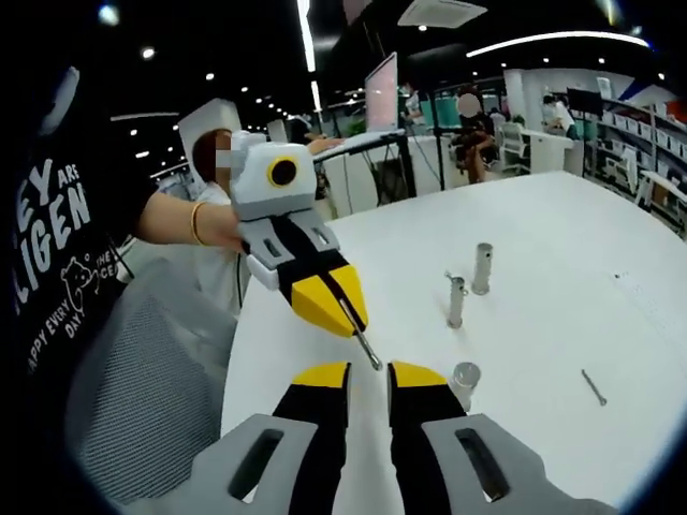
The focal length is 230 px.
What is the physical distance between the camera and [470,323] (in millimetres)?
226

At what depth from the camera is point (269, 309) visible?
32.7cm

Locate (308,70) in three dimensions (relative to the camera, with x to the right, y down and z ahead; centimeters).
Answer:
(-100.1, -387.6, 330.2)

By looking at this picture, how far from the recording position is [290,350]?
254 mm

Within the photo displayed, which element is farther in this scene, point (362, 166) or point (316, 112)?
point (316, 112)

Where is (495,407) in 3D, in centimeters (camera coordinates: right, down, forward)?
(11.9, 12.7, 14.1)

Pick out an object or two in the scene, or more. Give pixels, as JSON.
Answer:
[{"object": "cotter pin", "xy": [366, 348]}]

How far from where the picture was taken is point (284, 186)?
0.178 m

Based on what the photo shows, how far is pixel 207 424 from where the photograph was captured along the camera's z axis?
18.2cm

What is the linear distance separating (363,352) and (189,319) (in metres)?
0.258

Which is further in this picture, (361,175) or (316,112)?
(316,112)

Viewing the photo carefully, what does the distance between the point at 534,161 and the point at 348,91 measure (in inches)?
161.82

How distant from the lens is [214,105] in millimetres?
2660

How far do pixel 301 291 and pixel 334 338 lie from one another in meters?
0.139

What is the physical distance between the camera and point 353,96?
4.197 m

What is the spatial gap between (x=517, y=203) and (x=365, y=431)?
1.817 feet

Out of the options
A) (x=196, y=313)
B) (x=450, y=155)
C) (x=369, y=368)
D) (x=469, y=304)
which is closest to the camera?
(x=369, y=368)

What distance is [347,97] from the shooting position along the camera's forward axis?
4.197 meters
